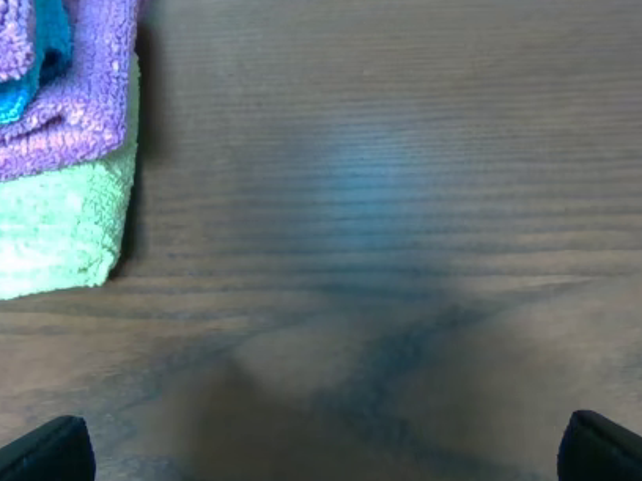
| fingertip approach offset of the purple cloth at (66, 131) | 10 cm |
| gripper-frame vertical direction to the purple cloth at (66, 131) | up |
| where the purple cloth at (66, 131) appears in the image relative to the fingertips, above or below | above |
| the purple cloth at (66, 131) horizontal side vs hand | left |
